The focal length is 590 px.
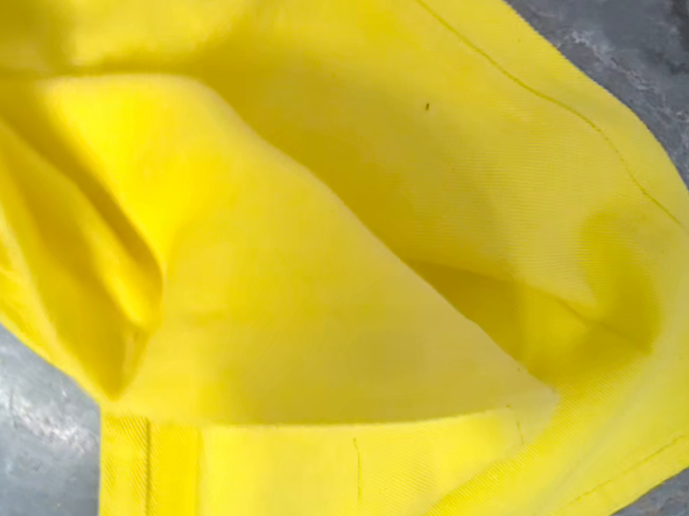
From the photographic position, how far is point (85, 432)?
0.714 ft

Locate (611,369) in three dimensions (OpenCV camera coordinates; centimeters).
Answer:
(10.6, 4.3, 26.2)

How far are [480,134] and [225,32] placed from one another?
0.105 meters

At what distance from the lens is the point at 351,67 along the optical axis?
8.96 inches

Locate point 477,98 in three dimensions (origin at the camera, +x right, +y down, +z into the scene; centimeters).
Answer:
(4.9, -5.7, 24.4)

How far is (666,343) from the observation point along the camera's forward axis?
0.271 meters

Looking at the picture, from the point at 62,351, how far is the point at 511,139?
7.26 inches

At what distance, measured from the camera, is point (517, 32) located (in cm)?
24.6

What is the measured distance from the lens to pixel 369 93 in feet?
0.757

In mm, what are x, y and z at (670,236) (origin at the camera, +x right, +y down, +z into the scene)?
(129, -7, 268)

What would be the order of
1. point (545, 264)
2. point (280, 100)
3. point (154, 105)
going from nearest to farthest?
point (154, 105) < point (280, 100) < point (545, 264)

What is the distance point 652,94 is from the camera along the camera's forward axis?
27.5 cm

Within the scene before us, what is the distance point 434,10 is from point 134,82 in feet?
0.383

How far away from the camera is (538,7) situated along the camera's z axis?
9.97 inches

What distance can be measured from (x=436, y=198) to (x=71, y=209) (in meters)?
0.138

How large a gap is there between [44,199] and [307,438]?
0.387 ft

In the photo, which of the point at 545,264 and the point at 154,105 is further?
the point at 545,264

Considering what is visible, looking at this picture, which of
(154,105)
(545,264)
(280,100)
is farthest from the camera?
(545,264)

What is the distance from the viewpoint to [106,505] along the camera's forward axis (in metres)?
0.216

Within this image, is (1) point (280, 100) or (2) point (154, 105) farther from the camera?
(1) point (280, 100)

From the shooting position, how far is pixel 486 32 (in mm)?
242

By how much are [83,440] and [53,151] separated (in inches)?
4.16
